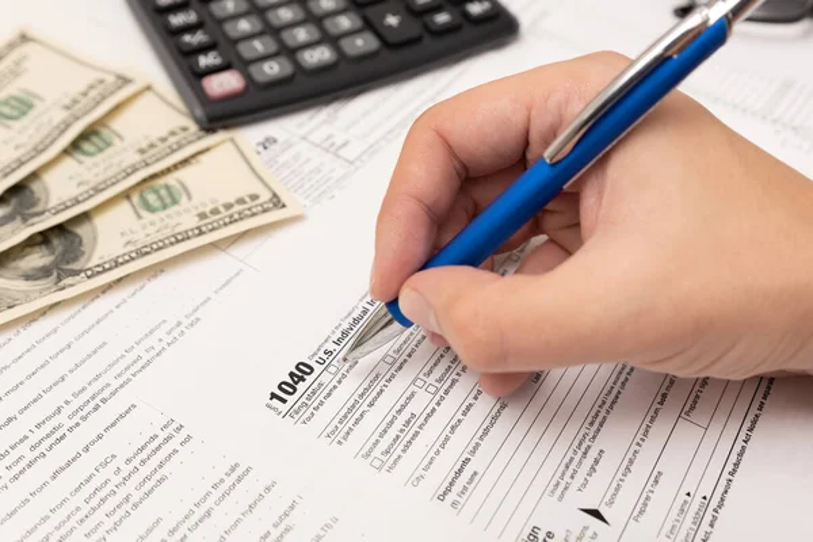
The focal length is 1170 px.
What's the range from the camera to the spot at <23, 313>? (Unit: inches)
approximately 9.5 in
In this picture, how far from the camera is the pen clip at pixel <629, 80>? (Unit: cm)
approximately 20.6 cm
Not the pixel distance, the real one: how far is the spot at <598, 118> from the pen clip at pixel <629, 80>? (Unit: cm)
approximately 0.9 cm
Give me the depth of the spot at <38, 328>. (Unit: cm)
approximately 24.3 cm
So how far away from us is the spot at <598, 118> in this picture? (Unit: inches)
approximately 8.3 in
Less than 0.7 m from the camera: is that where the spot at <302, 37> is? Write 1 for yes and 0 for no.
1
